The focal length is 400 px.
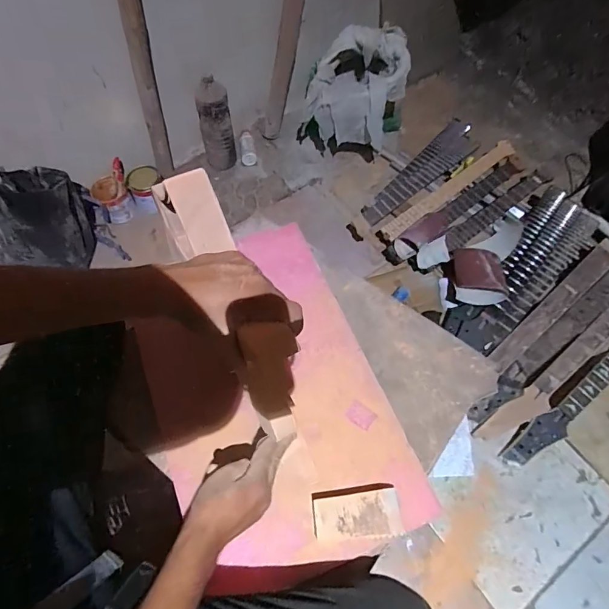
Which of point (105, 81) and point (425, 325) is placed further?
point (105, 81)

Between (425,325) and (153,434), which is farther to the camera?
(425,325)

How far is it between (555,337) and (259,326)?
92.2 cm

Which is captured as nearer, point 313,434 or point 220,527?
point 220,527

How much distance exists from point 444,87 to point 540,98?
1.104 feet

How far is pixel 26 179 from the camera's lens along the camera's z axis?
0.939 metres

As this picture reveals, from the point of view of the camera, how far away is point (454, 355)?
0.656 meters

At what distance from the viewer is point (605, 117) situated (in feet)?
4.598

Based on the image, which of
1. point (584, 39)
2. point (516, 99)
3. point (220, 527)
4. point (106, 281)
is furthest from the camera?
point (516, 99)

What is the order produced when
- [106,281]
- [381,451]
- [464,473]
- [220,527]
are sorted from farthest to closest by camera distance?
[464,473] > [381,451] > [220,527] > [106,281]

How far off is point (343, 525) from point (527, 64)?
1648mm

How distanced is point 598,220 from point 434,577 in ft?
3.448

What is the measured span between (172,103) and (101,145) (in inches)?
9.75

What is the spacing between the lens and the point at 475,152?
4.352 ft

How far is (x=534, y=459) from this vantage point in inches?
38.24

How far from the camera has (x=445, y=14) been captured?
150.2cm

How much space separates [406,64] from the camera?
1.159 metres

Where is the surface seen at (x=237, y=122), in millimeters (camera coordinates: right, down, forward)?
(-247, -668, 1469)

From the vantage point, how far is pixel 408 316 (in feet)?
2.253

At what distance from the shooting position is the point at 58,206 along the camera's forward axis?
102.0cm

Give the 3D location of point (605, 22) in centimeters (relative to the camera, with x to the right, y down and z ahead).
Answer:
(93.2, -87.5, 129.7)

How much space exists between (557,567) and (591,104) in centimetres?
141.4

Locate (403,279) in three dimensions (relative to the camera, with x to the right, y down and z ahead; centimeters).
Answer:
(29.0, -7.4, 120.2)
